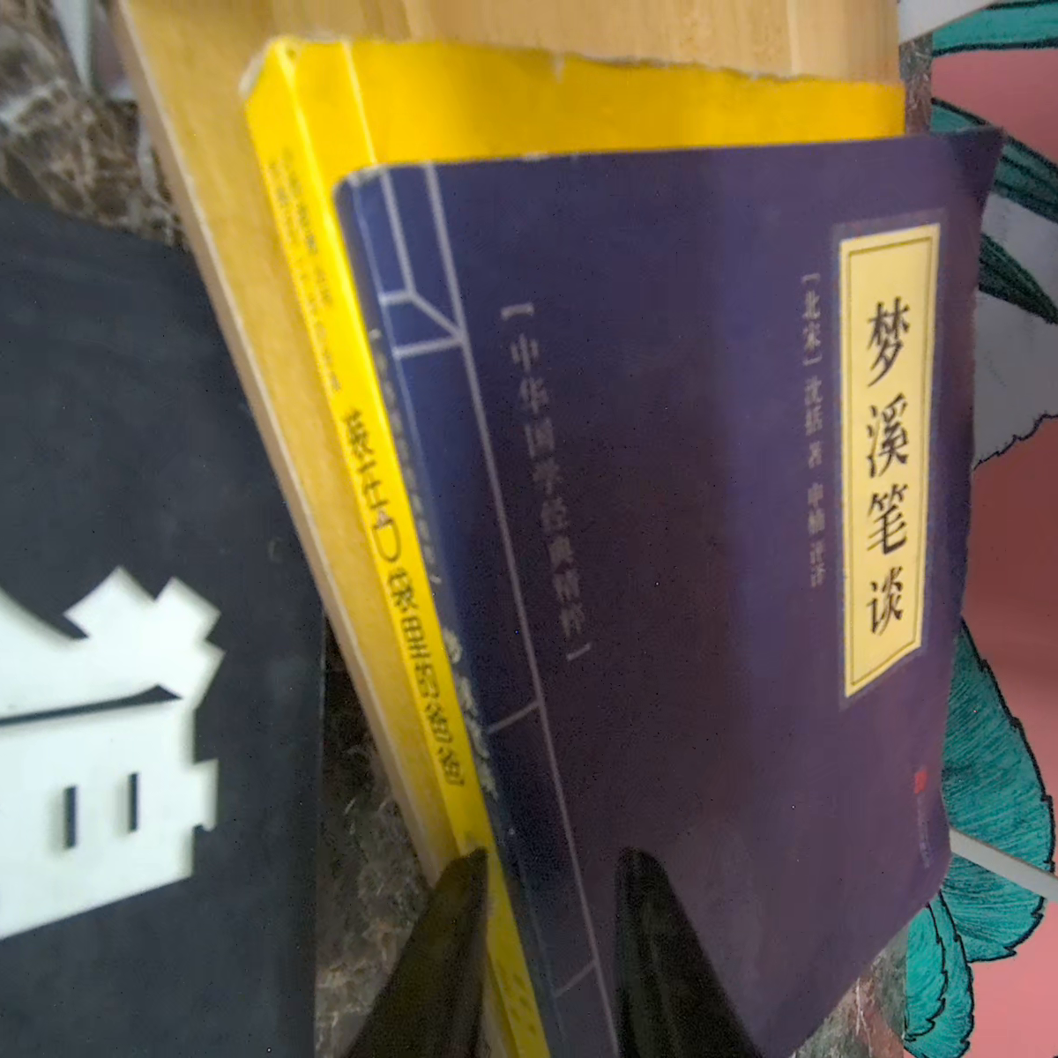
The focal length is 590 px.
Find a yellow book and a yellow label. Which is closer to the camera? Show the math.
Yellow book: pixel (353, 104), depth ≈ 7.1 cm
Yellow label: pixel (887, 266), depth ≈ 11.7 cm
Compare the depths: 7.1 < 11.7
Closer: yellow book
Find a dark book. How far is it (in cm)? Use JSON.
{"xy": [18, 607], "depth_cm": 8.1}
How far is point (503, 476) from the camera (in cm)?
8.0
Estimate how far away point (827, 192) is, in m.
0.10
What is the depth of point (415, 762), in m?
0.10
